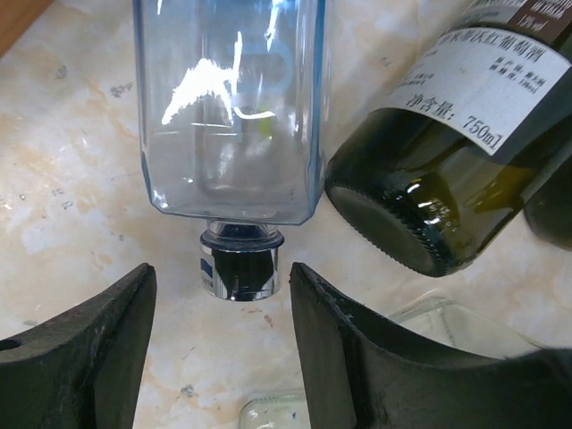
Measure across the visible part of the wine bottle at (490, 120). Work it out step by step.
Real size: about 6.9 cm
Endpoints: (422, 58), (549, 175)
Apparent size = sqrt((549 - 422)^2 + (175 - 58)^2) = 173 px
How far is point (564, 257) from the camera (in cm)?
24.9
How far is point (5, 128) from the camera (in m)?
0.166
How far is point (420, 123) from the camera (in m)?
0.147
